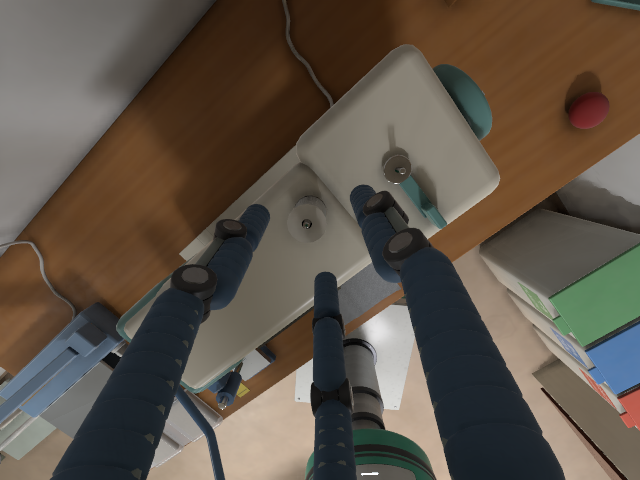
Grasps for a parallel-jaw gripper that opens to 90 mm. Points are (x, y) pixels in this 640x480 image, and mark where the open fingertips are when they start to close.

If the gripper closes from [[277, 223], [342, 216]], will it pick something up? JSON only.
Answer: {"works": true}

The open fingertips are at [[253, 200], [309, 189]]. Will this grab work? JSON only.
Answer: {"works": false, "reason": "finger_hits_object"}

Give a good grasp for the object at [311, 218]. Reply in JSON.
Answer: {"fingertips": [[279, 207], [338, 225]]}

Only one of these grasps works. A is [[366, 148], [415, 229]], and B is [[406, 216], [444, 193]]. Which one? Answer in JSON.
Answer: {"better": "B", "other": "slips"}

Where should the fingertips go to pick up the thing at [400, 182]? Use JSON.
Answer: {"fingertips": [[394, 152], [436, 234]]}

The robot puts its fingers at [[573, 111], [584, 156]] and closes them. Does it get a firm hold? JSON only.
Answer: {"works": false, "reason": "finger_hits_object"}

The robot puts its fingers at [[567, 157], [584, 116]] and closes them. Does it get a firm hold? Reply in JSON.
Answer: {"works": false, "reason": "finger_hits_object"}

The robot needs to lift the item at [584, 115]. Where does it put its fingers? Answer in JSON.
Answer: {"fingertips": [[578, 136], [585, 86]]}

